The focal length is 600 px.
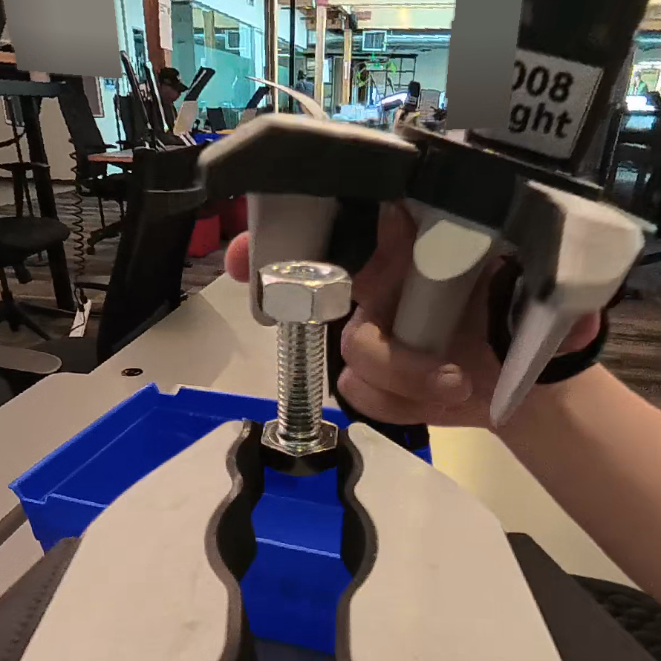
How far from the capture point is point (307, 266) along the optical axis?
121 millimetres

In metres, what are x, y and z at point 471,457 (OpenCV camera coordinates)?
(0.165, 0.157, 0.696)

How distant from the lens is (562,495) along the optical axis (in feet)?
1.007

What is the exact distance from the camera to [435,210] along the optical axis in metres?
0.223

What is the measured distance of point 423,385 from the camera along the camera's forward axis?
0.223 m

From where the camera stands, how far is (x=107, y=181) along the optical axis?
4818 millimetres

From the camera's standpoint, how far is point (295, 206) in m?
0.185

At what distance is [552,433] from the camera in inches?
11.60

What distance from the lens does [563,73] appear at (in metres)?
0.237

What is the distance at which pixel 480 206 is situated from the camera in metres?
0.217
